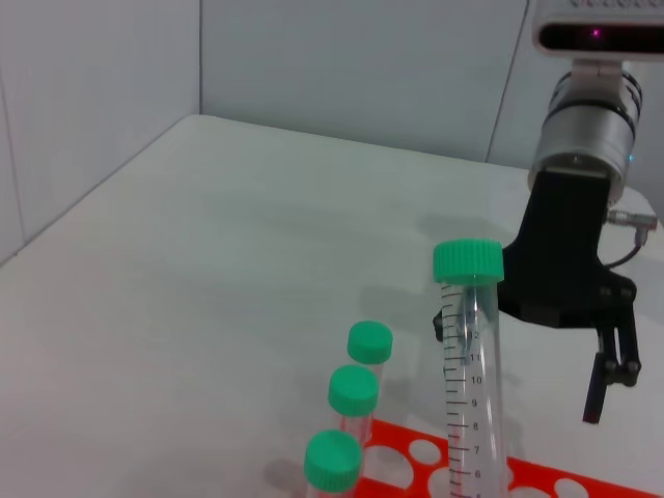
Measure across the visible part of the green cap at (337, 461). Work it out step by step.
Physical size ≈ 2.0 cm
Edge pixels: (305, 458), (360, 464)
Apparent size = √((360 − 305)² + (464 − 458)²) = 55 px
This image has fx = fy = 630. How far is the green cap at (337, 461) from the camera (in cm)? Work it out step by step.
Depth = focal length × physical size ÷ apparent size = 630 × 2.0 ÷ 55 = 22.9 cm
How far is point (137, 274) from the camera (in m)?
0.513
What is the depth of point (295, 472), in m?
0.366
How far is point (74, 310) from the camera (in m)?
0.465
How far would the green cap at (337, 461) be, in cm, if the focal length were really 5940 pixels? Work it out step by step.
Depth = focal length × physical size ÷ apparent size = 5940 × 2.0 ÷ 55 = 216.0 cm
